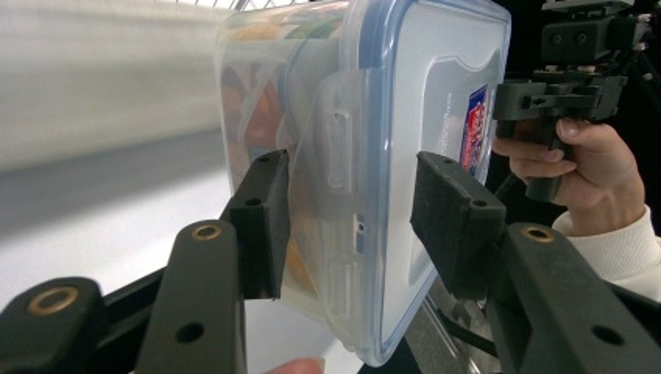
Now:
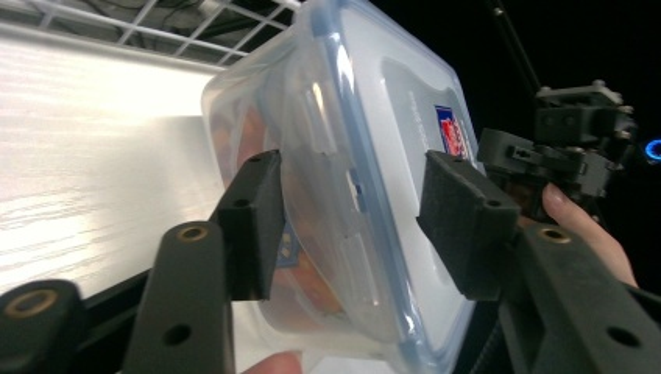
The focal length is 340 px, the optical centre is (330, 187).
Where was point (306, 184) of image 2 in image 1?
moved
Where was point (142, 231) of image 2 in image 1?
[64, 22]
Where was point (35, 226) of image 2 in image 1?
out of view
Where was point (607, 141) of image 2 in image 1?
moved
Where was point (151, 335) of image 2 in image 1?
on the gripper
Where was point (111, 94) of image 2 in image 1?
out of view
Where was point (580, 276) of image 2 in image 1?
on the gripper
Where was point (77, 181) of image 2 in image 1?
out of view
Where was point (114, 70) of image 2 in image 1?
out of view
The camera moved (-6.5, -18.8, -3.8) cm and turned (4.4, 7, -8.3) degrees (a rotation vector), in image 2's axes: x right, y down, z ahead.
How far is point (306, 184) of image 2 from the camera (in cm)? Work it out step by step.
In image 1: it moved, so can't triangulate
Depth: about 14.2 cm
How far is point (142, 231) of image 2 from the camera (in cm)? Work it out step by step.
In image 1: (64, 22)
Lens distortion: small
Corrected for the turn = (64, 22) rotated by (-4.4, -7, 8.3) degrees = (31, -4)
Parallax in y = -4 - 231 = -235 px
Pixels from centre = -4 - 187 = -191 px
Depth = (focal length * move down - pixels from centre * move ahead) / parallax = (340 * (-18.8) - (-191) * (-3.8)) / (-235) = (-6392 - 725.8) / (-235) = -7117.8 / (-235) = 30.3 cm
